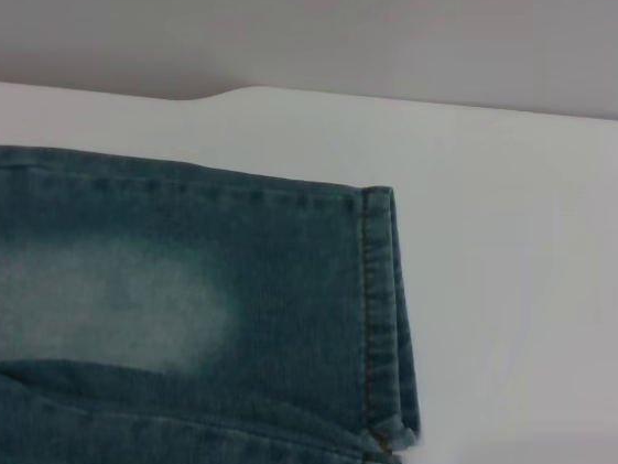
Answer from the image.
Input: From this vantage point, how far off is point x=444, y=193?
Output: It's about 39.1 centimetres away.
Input: Give an estimate of the distance between point x=274, y=376 and point x=335, y=155.
Output: Around 15.5 centimetres, point to point.
Input: How far into the scene is point x=274, y=376, counting from the camera?
Output: Maybe 31.0 centimetres.
